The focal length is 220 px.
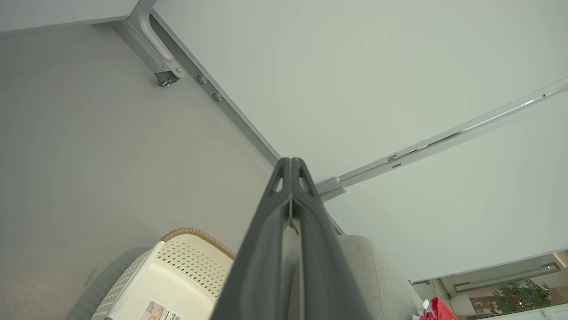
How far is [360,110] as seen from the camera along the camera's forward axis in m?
0.800

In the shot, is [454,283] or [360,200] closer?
[360,200]

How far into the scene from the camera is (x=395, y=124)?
0.814 metres

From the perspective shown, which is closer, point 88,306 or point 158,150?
point 88,306

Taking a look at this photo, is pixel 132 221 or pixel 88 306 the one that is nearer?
pixel 88 306

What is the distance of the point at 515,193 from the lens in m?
0.895

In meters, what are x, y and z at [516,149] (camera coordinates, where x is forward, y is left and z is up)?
(0.786, -0.879, 0.015)

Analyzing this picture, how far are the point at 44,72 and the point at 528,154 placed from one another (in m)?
1.515

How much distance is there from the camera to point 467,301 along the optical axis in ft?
12.421

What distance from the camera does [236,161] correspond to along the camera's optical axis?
0.843 meters

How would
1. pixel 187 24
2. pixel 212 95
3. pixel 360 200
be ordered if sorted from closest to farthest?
pixel 187 24
pixel 212 95
pixel 360 200

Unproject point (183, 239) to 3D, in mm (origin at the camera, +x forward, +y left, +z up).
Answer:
(424, 197, -170)

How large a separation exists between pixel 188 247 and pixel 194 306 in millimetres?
160

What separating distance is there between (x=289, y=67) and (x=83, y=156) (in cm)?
61.6

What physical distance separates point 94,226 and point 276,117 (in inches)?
25.00

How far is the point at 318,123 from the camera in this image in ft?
2.801

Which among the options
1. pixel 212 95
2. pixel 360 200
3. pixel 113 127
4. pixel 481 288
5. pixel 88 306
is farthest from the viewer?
pixel 481 288

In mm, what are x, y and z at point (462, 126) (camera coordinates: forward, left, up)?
(776, -649, 99)

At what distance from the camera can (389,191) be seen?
3.266 feet

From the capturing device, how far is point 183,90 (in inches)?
30.30

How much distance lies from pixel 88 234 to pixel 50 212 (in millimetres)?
73

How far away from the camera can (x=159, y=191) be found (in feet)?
1.817

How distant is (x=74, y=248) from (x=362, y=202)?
102.8 centimetres
